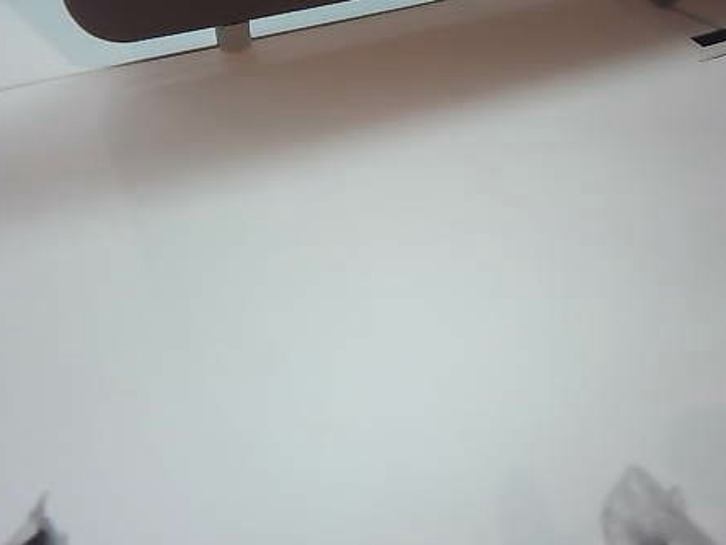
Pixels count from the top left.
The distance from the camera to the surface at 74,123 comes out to 47cm.
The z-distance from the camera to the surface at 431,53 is 53cm.
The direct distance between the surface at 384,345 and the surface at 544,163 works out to 17cm.
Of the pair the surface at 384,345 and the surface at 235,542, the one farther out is the surface at 384,345.
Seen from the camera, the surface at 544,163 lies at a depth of 45cm.
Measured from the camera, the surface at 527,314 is 37cm away.
